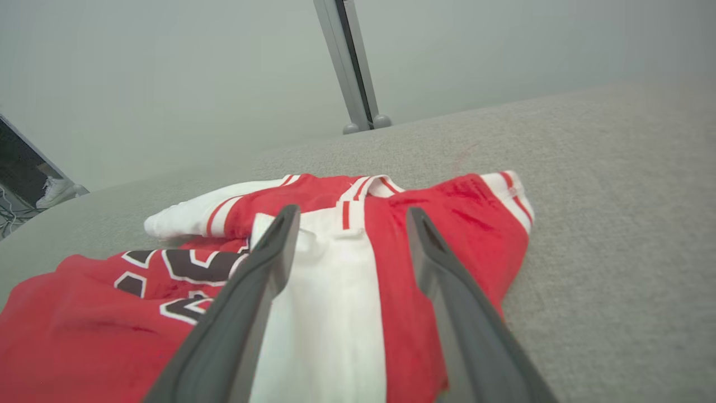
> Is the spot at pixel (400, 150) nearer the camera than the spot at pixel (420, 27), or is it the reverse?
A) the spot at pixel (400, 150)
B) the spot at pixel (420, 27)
A) the spot at pixel (400, 150)
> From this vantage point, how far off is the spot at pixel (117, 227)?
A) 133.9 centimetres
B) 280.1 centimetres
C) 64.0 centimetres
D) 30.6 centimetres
D) 30.6 centimetres
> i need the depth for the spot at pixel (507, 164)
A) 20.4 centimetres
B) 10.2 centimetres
A) 20.4 centimetres
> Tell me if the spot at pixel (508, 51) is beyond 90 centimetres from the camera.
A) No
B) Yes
A) No
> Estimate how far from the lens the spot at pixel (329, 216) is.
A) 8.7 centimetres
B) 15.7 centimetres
B) 15.7 centimetres
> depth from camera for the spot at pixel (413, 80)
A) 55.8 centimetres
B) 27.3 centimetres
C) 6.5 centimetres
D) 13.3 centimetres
A) 55.8 centimetres
